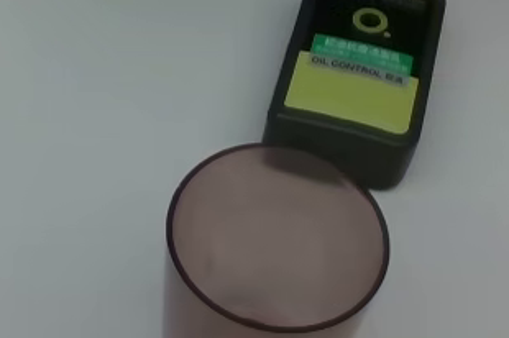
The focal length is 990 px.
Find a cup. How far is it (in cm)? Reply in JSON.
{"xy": [278, 243], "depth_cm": 36.2}
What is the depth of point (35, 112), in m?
0.466
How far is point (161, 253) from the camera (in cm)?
42.2
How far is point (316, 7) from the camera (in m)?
0.456
